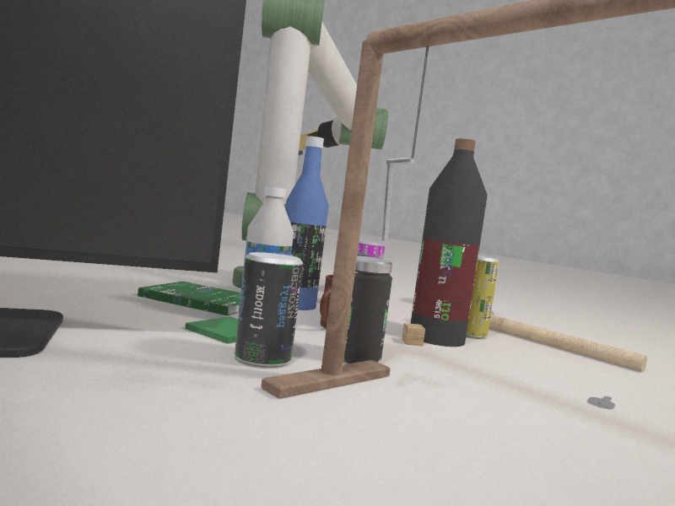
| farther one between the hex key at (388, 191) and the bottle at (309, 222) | the bottle |
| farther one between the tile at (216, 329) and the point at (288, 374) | the tile at (216, 329) |
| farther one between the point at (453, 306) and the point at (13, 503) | the point at (453, 306) |
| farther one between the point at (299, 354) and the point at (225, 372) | the point at (299, 354) |
